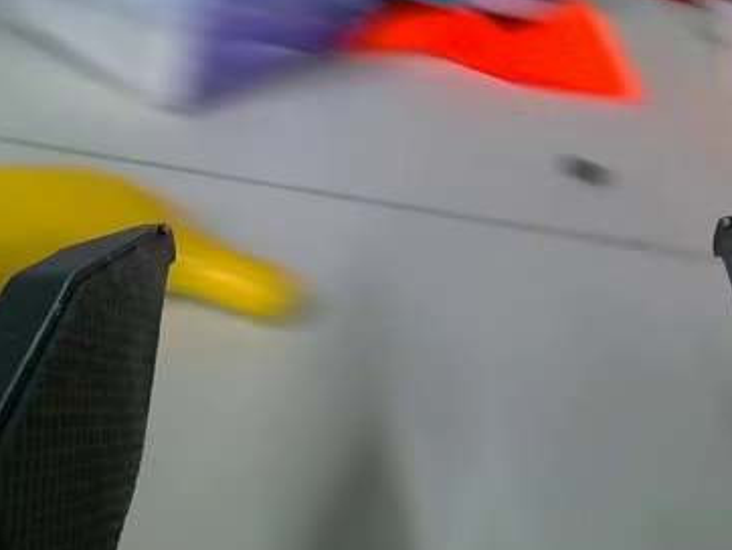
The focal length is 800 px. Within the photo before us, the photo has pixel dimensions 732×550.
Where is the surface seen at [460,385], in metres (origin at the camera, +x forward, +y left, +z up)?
(0.179, -0.021, -0.024)

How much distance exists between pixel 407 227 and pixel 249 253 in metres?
0.047

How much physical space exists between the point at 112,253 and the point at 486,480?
3.96 inches

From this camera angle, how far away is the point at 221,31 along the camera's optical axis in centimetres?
26.2

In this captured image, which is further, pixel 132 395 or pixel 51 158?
pixel 51 158

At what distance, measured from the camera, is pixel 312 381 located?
0.177 m

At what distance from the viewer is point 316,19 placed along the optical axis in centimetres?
28.2

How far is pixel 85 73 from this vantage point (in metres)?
0.295

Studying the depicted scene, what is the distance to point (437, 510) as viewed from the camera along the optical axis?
152 millimetres

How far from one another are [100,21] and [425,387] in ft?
0.607

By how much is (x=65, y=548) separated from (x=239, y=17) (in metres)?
0.223

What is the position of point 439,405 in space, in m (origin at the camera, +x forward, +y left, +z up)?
(0.173, -0.016, -0.028)

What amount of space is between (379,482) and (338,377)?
29 mm

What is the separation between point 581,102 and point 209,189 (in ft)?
0.534

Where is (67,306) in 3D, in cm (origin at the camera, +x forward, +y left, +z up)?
(7.0, 2.6, -0.3)

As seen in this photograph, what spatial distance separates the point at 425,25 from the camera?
321 mm

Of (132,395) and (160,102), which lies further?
(160,102)

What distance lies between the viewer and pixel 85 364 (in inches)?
2.88

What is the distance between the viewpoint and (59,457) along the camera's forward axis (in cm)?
6.8

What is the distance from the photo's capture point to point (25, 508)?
62 mm
